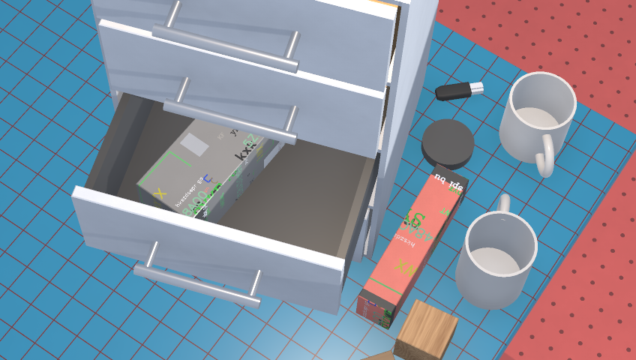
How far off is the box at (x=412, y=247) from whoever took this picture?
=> roughly 141 centimetres
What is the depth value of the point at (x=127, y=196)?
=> roughly 134 centimetres
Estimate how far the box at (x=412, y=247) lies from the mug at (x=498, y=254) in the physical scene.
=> roughly 11 centimetres
